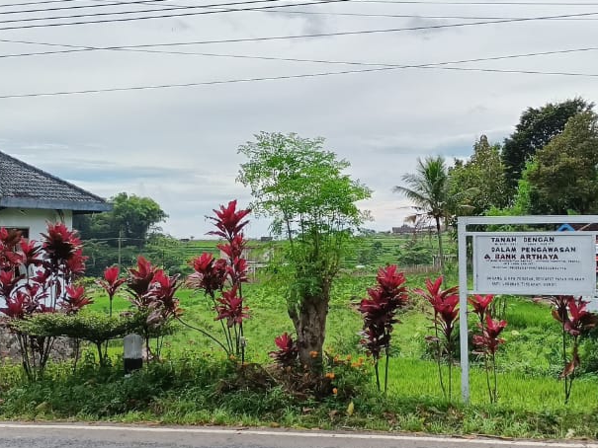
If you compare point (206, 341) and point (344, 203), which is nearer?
point (344, 203)

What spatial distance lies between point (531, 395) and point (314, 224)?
3137 mm

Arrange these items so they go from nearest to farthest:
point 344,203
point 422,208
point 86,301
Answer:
1. point 344,203
2. point 86,301
3. point 422,208

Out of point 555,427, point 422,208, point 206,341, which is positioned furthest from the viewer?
point 422,208

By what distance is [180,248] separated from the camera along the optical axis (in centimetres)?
1269

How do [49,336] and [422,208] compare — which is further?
[422,208]

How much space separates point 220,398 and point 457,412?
7.24 feet

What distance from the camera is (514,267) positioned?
7.29 m

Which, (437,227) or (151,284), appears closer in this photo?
(151,284)

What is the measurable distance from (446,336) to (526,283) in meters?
1.02

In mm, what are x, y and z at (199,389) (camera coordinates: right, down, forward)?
(-945, 1588, 7864)

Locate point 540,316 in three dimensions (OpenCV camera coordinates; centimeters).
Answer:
(667, 256, 2184)

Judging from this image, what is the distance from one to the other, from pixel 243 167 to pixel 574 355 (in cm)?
372

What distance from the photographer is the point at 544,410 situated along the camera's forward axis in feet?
22.5

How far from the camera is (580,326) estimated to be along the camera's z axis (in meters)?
7.55

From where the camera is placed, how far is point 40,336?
340 inches

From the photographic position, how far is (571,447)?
6.01 m

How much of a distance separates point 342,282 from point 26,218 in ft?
41.9

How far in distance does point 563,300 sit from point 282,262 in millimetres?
2728

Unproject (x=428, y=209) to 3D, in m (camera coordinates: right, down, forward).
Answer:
(5.51, -0.60, 33.90)

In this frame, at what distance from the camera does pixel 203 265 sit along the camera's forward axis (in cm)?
854

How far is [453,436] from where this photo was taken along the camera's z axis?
21.4 feet

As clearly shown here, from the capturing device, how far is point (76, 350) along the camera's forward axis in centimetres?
923
